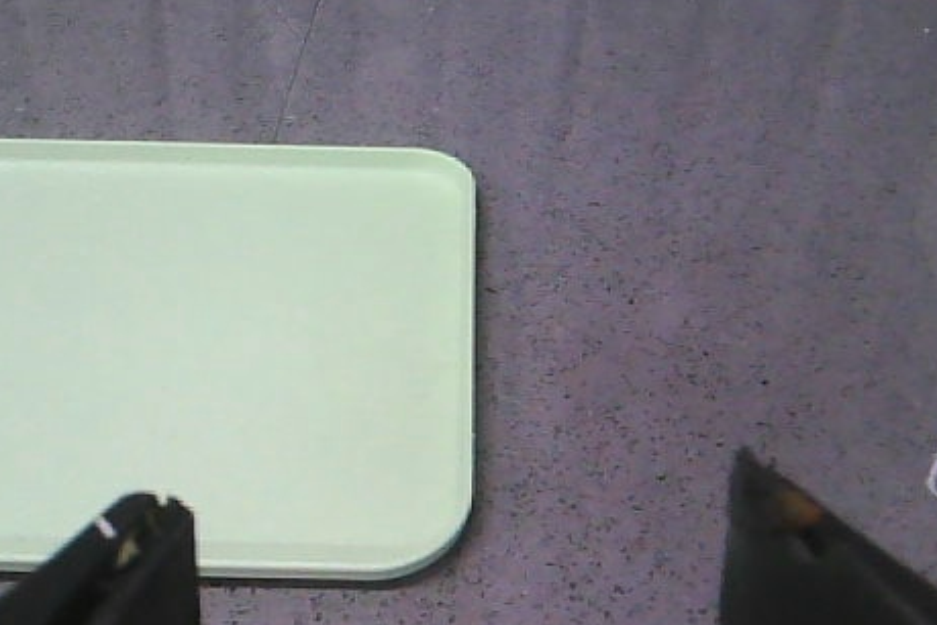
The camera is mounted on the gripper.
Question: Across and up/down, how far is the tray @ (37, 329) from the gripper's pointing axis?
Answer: left: 174 mm and down: 100 mm

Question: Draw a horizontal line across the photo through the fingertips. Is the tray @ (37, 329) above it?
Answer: yes

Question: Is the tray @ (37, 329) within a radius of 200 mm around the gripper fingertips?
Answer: no

